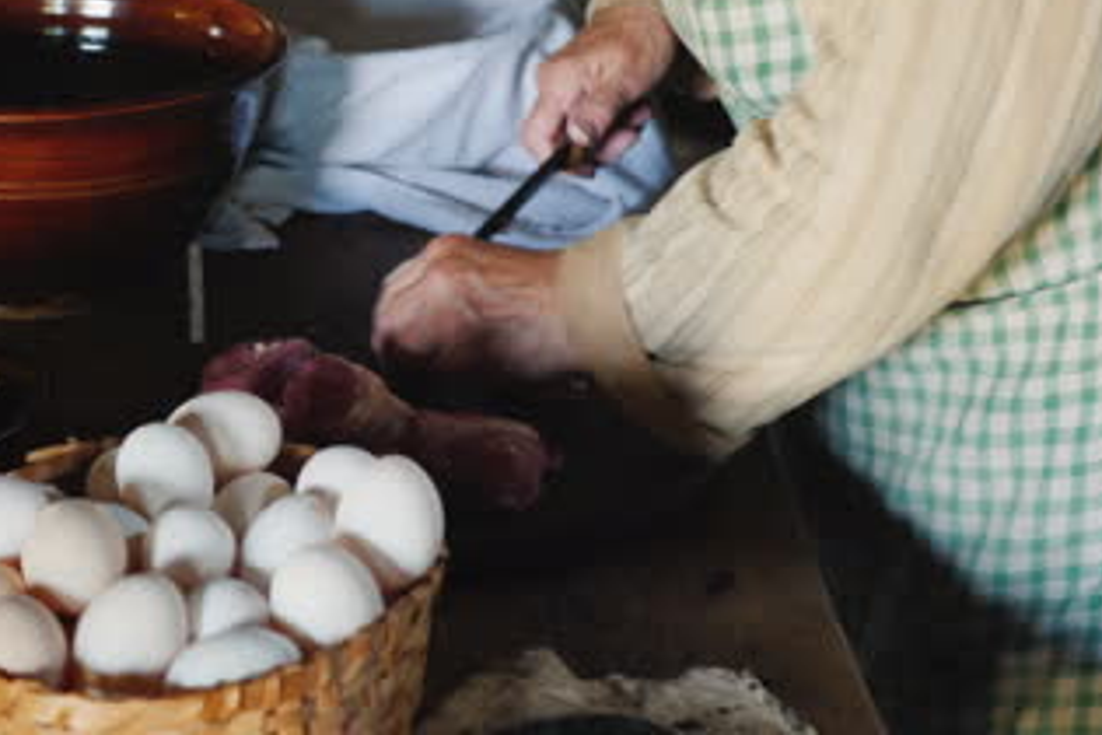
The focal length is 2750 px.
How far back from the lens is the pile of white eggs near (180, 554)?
109 centimeters.

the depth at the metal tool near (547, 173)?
163 centimeters.

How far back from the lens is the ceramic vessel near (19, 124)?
142 centimeters.

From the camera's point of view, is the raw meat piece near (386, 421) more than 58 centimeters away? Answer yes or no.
Yes.

